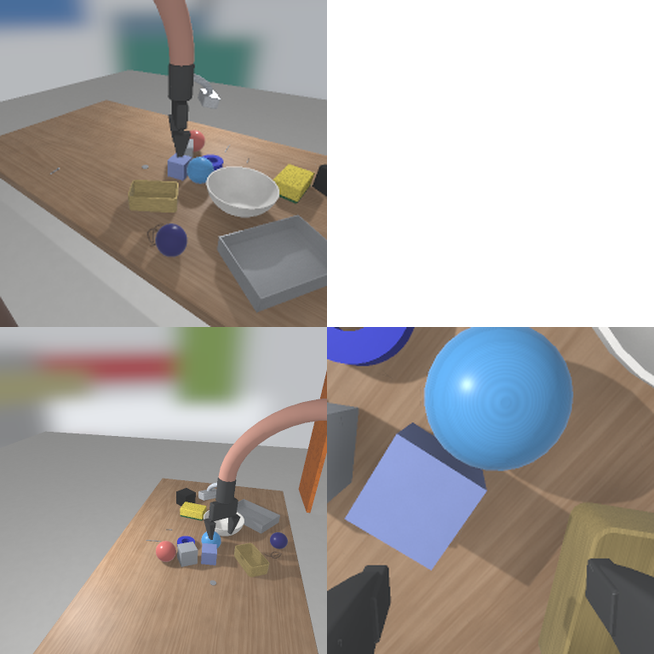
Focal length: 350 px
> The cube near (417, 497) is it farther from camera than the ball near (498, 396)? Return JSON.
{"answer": true}
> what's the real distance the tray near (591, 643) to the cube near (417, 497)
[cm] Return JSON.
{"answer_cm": 15.9}
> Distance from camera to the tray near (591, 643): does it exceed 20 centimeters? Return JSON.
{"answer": true}
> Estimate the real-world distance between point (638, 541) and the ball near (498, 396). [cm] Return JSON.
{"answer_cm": 14.2}
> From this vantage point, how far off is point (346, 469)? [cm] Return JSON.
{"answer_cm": 18.3}
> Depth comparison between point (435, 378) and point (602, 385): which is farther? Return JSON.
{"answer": "point (602, 385)"}
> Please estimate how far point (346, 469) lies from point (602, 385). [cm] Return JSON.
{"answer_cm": 14.8}
